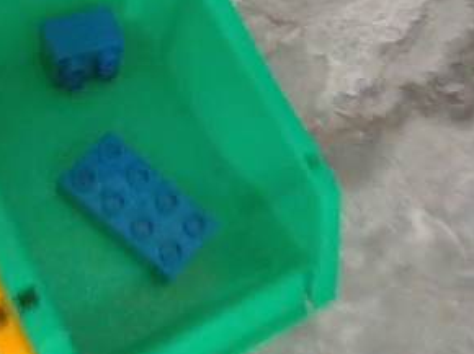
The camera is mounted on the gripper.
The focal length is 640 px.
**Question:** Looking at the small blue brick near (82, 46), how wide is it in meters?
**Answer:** 0.033 m

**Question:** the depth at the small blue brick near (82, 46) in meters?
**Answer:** 0.277 m

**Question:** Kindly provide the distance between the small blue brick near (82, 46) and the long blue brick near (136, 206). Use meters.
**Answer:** 0.073 m

